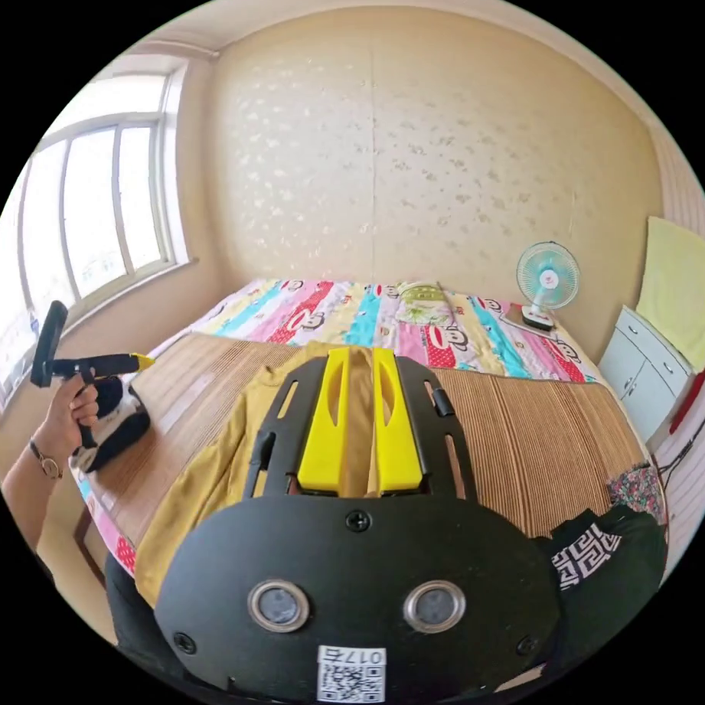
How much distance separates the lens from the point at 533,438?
1.491 feet

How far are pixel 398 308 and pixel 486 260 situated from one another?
2.386 ft

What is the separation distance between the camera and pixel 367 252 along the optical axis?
1.380 m

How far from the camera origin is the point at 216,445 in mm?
465

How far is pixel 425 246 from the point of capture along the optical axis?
125.9cm

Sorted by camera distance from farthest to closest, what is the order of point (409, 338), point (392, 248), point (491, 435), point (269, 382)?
1. point (392, 248)
2. point (409, 338)
3. point (269, 382)
4. point (491, 435)

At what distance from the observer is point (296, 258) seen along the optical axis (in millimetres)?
1528

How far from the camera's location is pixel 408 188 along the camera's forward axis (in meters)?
1.086

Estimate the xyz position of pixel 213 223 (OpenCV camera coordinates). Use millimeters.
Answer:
(-1250, -1163, 1496)

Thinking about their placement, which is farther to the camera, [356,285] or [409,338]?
[356,285]

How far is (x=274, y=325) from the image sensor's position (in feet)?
3.333

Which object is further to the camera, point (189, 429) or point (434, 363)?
point (434, 363)

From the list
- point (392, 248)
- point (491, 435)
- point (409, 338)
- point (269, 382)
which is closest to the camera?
point (491, 435)

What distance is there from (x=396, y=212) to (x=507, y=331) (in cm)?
98.1

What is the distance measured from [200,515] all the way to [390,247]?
1561 mm

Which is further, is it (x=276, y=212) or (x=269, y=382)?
(x=276, y=212)

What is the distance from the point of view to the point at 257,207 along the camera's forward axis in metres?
1.359

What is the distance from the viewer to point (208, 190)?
132.4 cm

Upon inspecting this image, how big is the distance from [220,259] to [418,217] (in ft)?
5.675

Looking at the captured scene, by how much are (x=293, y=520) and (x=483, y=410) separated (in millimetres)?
675

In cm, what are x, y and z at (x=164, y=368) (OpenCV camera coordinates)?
(-83.0, 6.6, 73.1)

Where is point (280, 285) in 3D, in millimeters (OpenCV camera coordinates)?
(-543, -507, 1523)

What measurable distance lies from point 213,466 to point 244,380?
32.8 cm
